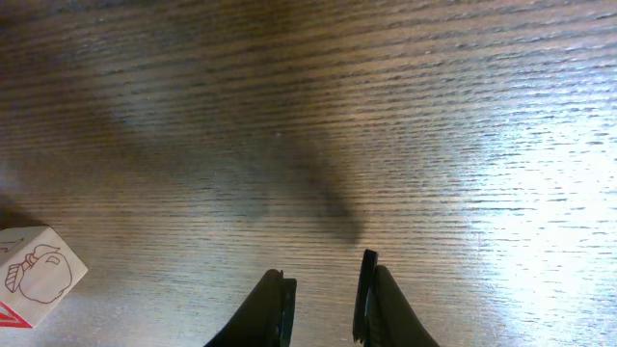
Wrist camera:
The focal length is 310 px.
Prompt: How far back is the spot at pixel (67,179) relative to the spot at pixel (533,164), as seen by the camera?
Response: about 40 millimetres

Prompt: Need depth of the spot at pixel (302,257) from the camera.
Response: about 117 millimetres

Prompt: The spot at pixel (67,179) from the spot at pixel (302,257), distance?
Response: about 96 millimetres

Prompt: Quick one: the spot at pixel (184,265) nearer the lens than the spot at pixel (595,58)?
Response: nope

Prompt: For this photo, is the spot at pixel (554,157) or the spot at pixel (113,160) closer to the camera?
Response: the spot at pixel (554,157)

